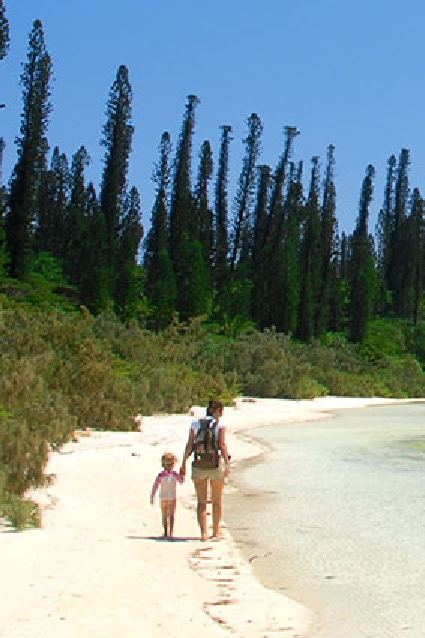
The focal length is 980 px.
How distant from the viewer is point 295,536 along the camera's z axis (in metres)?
11.4

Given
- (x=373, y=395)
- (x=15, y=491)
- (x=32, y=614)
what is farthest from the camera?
(x=373, y=395)

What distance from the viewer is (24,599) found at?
756cm

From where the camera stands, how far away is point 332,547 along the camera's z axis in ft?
35.3

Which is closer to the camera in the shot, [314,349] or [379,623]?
[379,623]

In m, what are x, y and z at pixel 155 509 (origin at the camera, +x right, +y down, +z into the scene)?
(-0.76, 2.54, 12.91)

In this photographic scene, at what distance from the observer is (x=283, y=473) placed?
17214mm

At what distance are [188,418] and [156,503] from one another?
14953 millimetres

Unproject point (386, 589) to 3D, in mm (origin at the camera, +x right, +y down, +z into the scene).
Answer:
(1579, 2449, 8802)

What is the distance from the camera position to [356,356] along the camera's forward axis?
198 ft

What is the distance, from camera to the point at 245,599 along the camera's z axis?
8.17 meters

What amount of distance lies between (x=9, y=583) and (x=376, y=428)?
2239cm

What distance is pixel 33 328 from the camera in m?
24.1

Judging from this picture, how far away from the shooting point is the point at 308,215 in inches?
3074

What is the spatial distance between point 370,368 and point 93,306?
16740 mm

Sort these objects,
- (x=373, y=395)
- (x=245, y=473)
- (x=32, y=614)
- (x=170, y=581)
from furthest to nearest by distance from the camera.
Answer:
(x=373, y=395)
(x=245, y=473)
(x=170, y=581)
(x=32, y=614)

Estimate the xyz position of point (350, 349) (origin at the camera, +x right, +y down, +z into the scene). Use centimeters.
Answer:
(880, 192, 6248)

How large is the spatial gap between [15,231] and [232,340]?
1422 cm

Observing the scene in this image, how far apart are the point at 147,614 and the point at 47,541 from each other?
2872 millimetres

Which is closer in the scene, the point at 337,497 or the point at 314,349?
the point at 337,497

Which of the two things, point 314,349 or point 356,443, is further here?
point 314,349

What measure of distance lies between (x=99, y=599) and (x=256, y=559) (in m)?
2.73

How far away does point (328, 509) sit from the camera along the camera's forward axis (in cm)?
1337
